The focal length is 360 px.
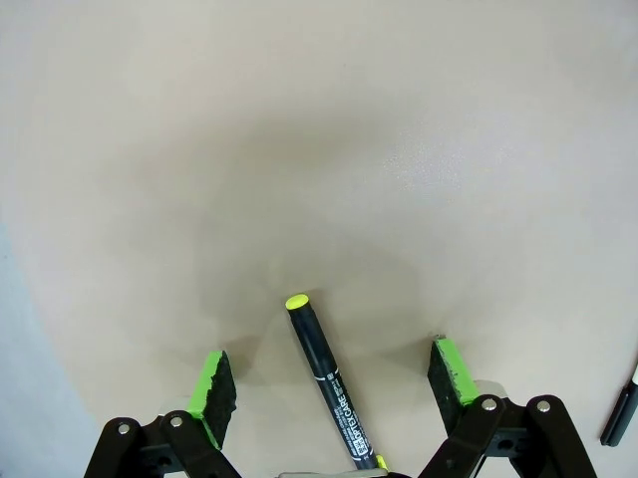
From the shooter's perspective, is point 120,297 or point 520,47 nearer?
point 520,47

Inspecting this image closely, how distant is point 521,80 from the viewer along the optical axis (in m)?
0.12

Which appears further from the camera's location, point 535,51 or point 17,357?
point 17,357

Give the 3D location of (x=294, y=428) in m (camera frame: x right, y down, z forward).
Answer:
(-0.011, 0.091, 0.160)

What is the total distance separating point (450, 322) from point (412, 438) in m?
0.07

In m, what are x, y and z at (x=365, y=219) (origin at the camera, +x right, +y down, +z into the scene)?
(0.018, -0.008, 0.135)

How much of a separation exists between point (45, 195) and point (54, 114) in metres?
0.04

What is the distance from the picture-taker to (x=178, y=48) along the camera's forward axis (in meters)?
0.12

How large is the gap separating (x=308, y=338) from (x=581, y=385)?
6.06 inches

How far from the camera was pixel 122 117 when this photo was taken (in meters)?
0.13

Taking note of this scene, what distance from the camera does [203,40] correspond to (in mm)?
121

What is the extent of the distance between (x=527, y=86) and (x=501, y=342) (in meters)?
0.11

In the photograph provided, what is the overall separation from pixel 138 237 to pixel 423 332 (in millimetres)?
128

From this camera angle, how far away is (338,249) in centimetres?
13.8

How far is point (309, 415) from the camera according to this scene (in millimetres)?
157

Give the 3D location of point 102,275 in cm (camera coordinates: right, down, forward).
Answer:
(-10.0, 1.6, 14.7)

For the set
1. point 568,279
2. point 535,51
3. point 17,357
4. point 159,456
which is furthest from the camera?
point 17,357

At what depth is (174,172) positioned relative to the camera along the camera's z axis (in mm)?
134

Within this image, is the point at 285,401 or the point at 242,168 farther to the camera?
the point at 285,401

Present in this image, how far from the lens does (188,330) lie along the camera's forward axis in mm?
150

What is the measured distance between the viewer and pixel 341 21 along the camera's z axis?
0.12 meters

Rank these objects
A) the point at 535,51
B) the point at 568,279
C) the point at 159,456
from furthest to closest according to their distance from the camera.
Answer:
the point at 568,279
the point at 535,51
the point at 159,456

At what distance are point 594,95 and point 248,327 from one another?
0.18 meters
